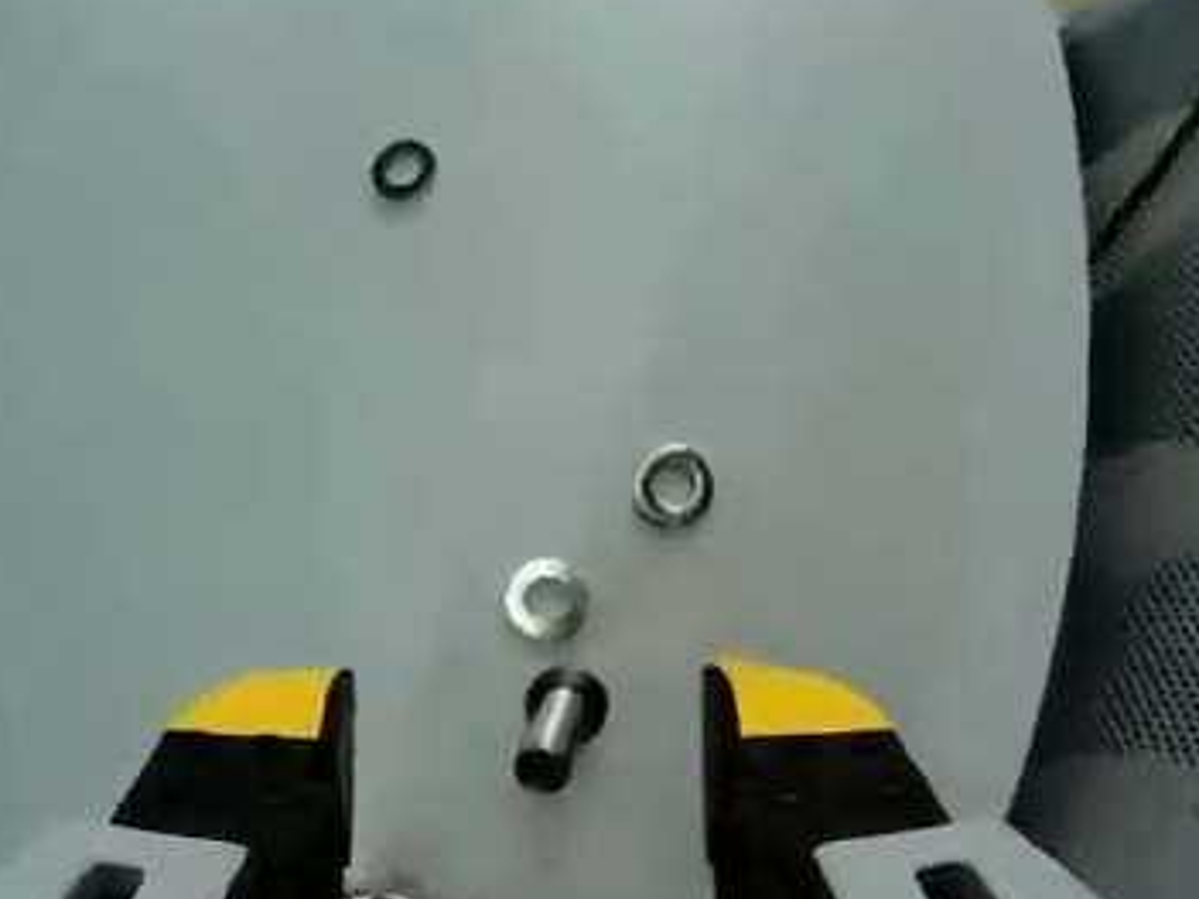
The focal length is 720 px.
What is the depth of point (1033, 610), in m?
0.146
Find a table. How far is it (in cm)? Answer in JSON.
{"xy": [230, 165], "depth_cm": 21.6}
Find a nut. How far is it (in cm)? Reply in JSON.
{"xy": [667, 490], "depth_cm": 17.0}
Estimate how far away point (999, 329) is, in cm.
16.8
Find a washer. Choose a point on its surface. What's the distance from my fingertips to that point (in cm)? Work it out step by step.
Where the fingertips would meet: at (500, 628), depth ≈ 12.4 cm
Washer: at (548, 603), depth ≈ 16.6 cm
Forward = object depth - fingertip depth = 16.6 - 12.4 = 4.2 cm
Right of the fingertips ≈ 1.1 cm
Down from the fingertips ≈ 1.0 cm
Straight-line distance = √(forward² + right² + down²) = √(4.2² + 1.1² + 1.0²) = 4.5 cm
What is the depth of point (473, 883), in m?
0.147
